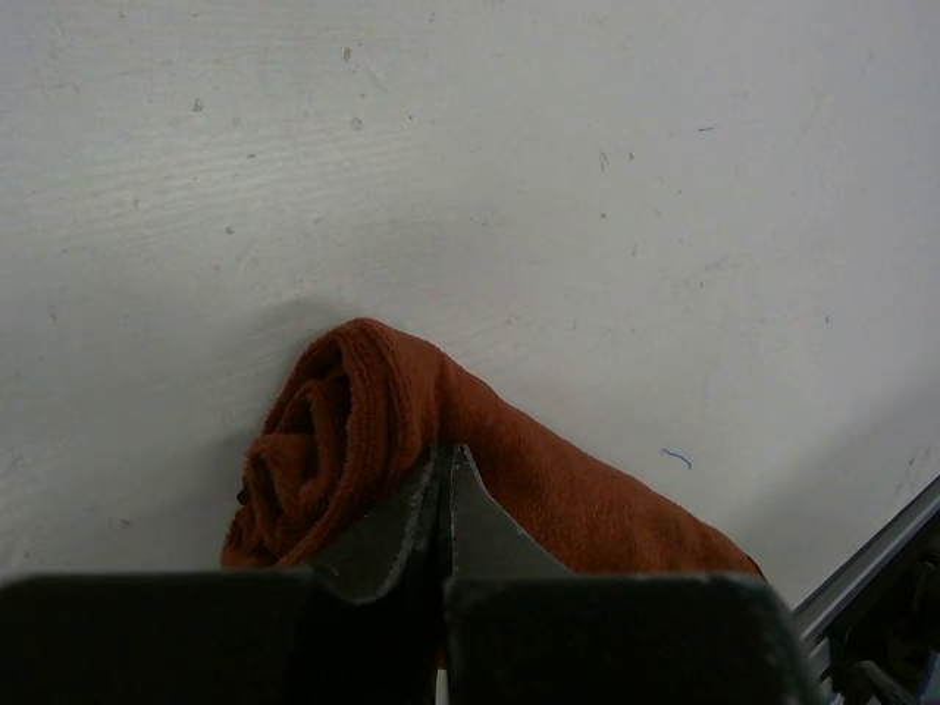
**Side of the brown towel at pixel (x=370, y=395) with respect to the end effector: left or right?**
left

